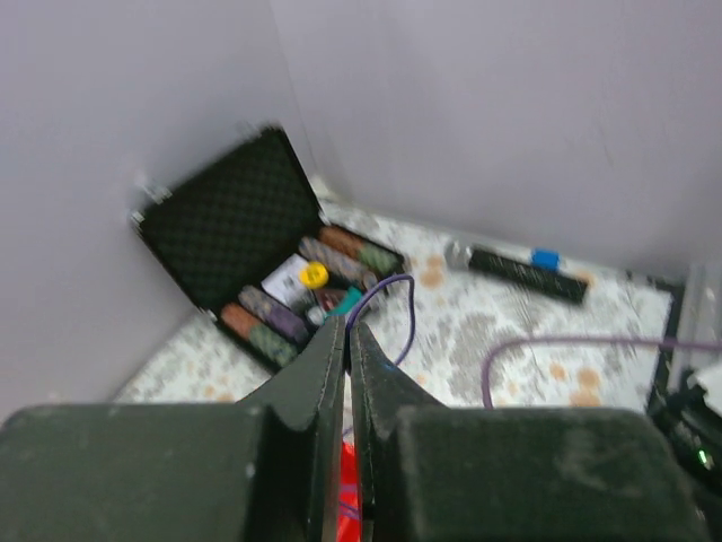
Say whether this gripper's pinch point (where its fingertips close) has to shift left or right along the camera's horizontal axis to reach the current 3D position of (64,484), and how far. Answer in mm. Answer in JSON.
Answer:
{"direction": "left", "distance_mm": 18}

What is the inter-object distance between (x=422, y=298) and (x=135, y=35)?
56.6cm

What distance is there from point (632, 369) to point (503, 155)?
1.190 feet

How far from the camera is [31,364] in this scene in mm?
593

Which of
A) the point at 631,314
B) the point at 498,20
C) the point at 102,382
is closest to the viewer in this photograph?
the point at 498,20

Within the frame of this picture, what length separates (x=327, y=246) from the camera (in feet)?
2.673

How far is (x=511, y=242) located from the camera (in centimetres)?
81.3

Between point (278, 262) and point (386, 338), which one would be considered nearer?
point (386, 338)

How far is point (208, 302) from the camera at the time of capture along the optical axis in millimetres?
758

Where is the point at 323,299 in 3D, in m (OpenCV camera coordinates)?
(-0.049, 0.042, 0.751)

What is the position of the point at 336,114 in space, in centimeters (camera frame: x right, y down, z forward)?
(-2.9, -30.8, 84.8)

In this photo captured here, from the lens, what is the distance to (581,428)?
0.033 m

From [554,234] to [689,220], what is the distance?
18.7cm

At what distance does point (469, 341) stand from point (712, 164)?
1.257ft

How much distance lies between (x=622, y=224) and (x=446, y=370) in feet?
1.151

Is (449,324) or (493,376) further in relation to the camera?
(449,324)

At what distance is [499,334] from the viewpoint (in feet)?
2.189

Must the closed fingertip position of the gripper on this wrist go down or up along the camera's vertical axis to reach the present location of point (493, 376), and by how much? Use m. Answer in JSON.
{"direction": "down", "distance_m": 0.125}

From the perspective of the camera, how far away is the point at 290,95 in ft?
2.848

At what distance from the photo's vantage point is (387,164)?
85.6 cm

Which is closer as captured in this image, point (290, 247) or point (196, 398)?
point (196, 398)

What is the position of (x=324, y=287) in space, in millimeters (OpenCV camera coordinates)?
(-48, 21, 772)

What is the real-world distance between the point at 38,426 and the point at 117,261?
0.708 m

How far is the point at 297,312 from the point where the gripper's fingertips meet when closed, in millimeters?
605

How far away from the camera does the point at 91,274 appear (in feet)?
2.067

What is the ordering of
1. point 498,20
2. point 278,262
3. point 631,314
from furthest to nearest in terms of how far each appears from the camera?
point 278,262
point 631,314
point 498,20

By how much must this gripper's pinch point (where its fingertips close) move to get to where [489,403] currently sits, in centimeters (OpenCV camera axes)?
(18.7, 15.6, 44.9)
